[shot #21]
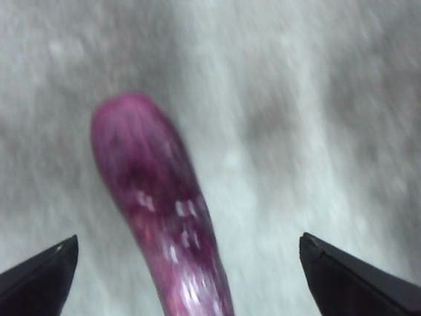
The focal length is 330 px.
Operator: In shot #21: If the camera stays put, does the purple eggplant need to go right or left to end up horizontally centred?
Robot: right
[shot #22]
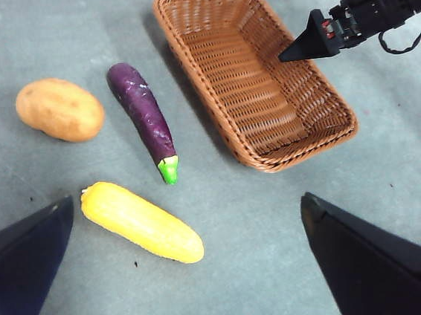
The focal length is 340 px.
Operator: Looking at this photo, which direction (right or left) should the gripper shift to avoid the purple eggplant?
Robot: right
